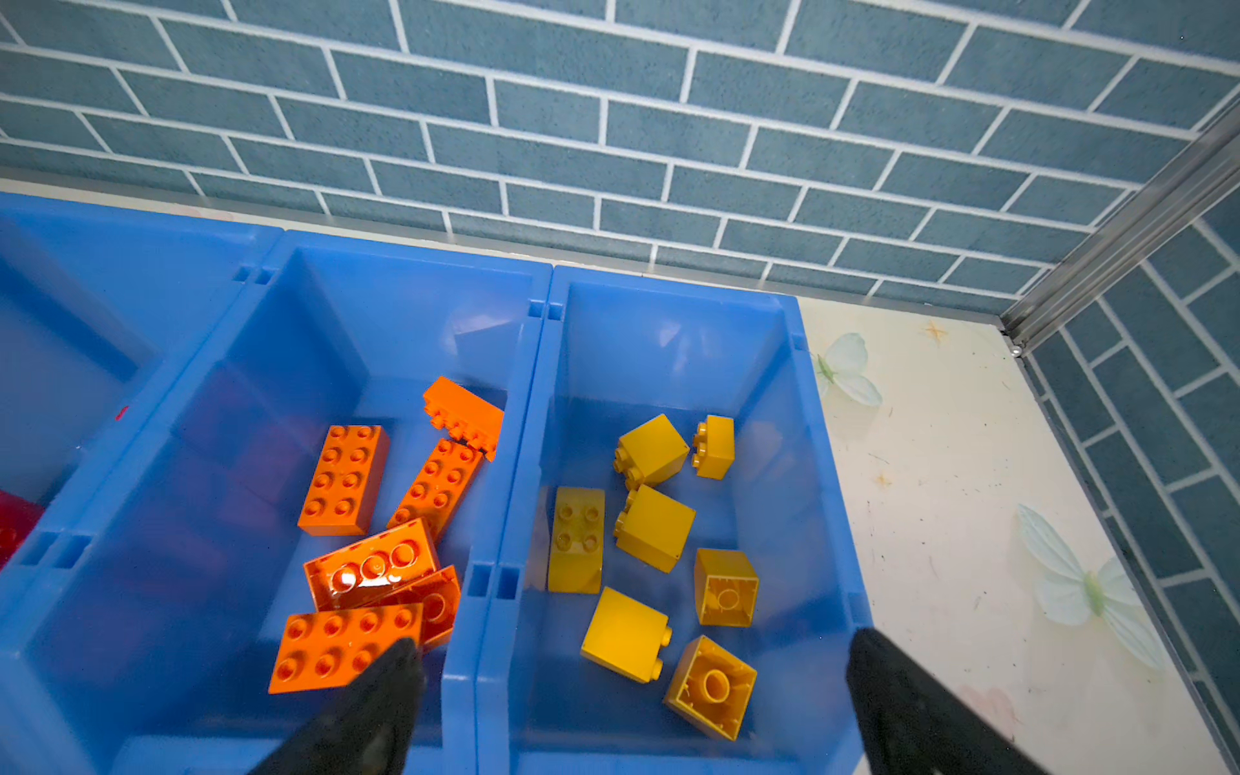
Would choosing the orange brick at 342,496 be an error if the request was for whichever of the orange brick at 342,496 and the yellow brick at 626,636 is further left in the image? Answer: no
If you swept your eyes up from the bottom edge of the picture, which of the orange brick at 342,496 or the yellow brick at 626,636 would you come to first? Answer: the yellow brick
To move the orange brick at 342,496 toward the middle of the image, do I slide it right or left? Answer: right
